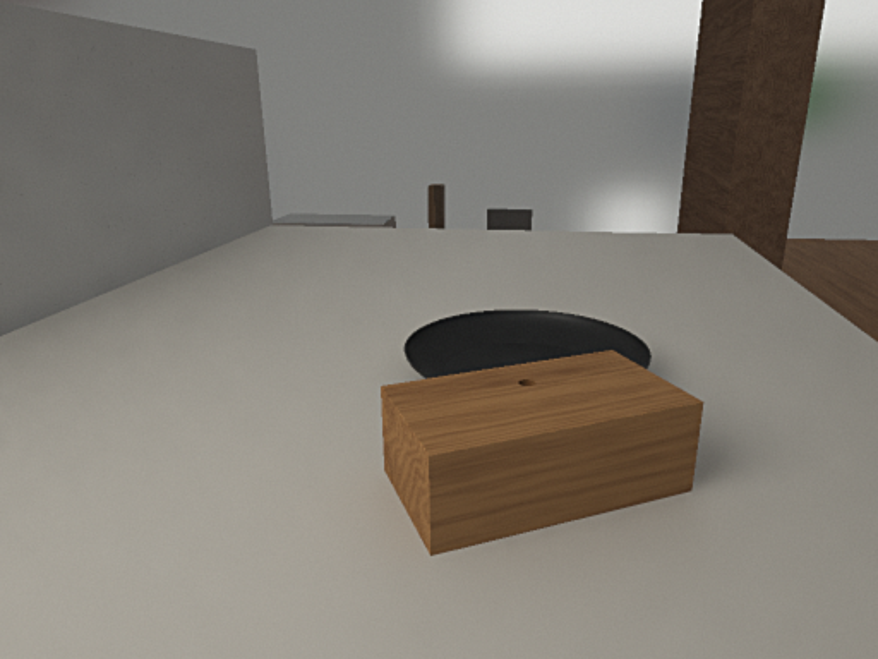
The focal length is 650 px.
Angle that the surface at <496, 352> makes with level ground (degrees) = 1°
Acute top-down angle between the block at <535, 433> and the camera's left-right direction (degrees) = 20°
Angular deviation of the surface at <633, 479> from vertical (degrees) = 0°
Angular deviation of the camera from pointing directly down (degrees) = 71°
